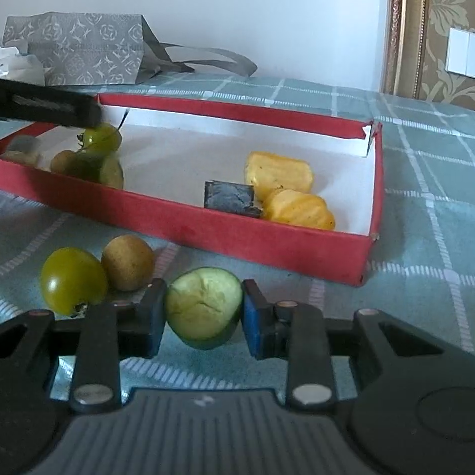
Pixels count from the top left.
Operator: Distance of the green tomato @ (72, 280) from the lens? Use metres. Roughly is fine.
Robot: Roughly 0.17 metres.
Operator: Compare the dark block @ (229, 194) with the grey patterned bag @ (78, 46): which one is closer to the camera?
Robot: The closer one is the dark block.
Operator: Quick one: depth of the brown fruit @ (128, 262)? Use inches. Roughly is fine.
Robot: 8 inches.
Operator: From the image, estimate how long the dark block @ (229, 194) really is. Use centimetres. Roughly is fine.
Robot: 3 centimetres or so.
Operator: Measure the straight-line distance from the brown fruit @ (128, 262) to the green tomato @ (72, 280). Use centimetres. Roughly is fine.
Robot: Roughly 3 centimetres in a straight line.
